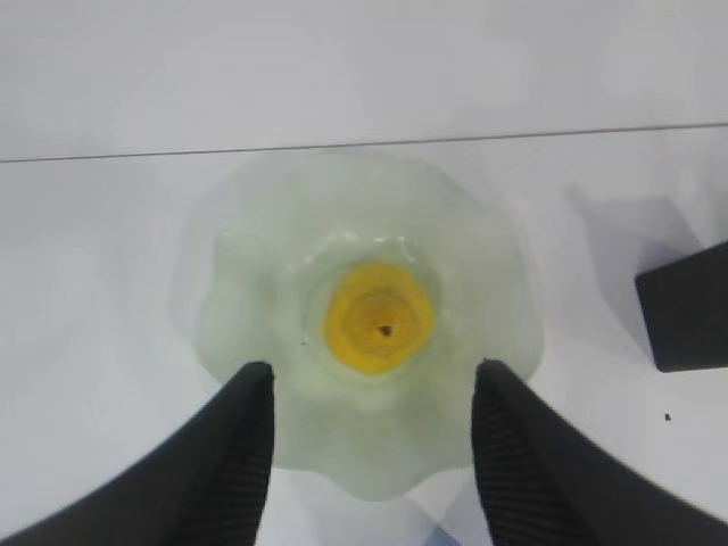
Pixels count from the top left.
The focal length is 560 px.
I'd like the distance from the camera to the spot at [348, 472]. In inches, please.
Answer:
14.8 inches
Say the depth of the spot at [176, 509]. In inches, please.
Answer:
2.7 inches
Please tell me the depth of the spot at [398, 348] as seen from the camera. In inches, please.
Answer:
14.5 inches
In terms of distance to the camera, which is greater: the spot at [24, 410] or the spot at [107, 63]?
Answer:
The spot at [107, 63]
Looking at this photo, what's the depth of the spot at [341, 245]? In inches, please.
Answer:
16.0 inches
Taking 30 inches as the threshold, is the spot at [167, 394] beyond it from the camera?
Answer:
No
